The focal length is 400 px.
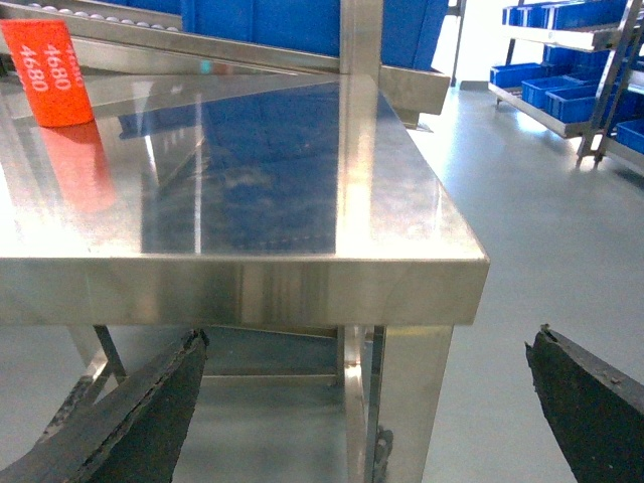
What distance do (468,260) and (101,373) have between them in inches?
36.72

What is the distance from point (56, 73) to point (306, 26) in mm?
462

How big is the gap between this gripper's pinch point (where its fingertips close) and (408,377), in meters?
0.147

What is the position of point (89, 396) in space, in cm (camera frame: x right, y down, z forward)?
(-50.0, 30.7, 83.6)

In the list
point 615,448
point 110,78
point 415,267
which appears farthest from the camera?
point 110,78

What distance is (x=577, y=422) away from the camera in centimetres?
8.2

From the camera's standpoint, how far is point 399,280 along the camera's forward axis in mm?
192

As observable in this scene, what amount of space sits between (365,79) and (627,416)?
61.6cm

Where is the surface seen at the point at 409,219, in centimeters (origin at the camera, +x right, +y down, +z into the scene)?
(4.3, -1.6, 21.6)

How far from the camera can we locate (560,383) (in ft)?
0.283

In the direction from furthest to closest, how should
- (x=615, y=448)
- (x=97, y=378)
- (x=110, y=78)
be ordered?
(x=97, y=378), (x=110, y=78), (x=615, y=448)

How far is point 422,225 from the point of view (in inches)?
8.29

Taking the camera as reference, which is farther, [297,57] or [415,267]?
[297,57]

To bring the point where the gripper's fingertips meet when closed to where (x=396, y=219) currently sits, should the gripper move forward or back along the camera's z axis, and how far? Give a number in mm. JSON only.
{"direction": "forward", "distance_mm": 116}

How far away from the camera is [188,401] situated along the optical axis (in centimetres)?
9.3

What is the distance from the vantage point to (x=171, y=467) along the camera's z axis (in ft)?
0.282

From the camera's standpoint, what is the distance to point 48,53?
342 millimetres

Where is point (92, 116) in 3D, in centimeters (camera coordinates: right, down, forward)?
(-23.7, -13.4, 40.1)

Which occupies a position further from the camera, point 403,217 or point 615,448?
point 403,217

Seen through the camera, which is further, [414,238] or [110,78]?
[110,78]

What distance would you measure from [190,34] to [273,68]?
0.493 feet

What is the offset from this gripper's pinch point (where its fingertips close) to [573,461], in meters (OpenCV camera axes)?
(0.043, 0.022, -0.016)

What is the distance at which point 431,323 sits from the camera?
0.207 metres

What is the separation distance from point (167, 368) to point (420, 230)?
15.0cm

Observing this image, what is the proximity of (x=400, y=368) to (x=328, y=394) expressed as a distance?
90.4 cm

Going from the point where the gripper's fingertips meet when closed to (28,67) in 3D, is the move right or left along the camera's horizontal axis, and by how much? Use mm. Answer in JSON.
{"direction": "left", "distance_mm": 265}

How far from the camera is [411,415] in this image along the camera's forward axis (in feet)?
0.817
